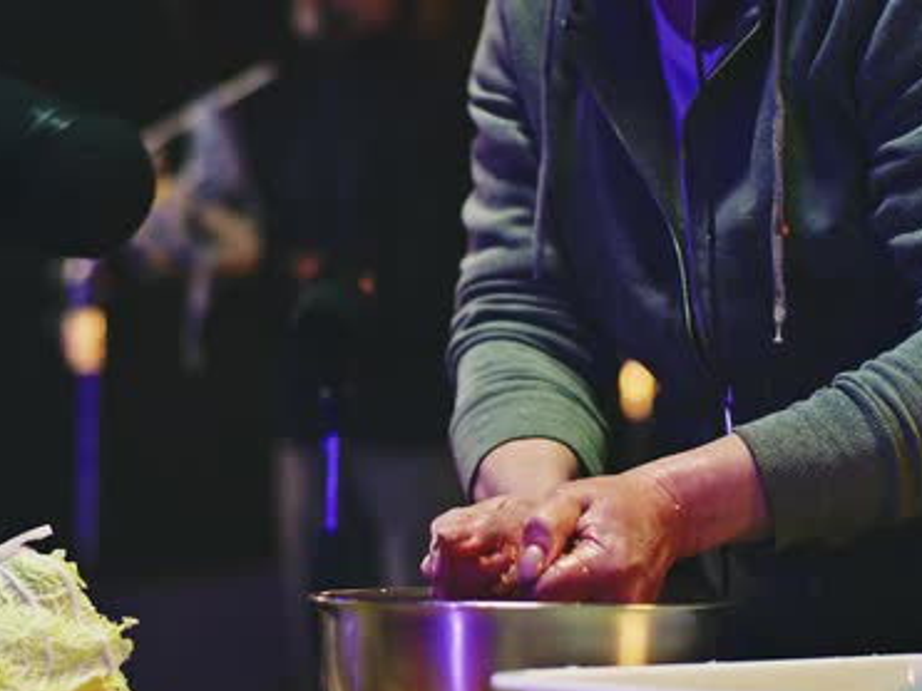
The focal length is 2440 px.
- the metal bowl rim at x=428, y=602 maximum length: 26 cm
- more remote of the metal bowl rim at x=428, y=602 and the hoodie zipper at x=692, y=242: The hoodie zipper
- the metal bowl rim at x=428, y=602 ↔ the hoodie zipper at x=692, y=242 distance: 46 cm
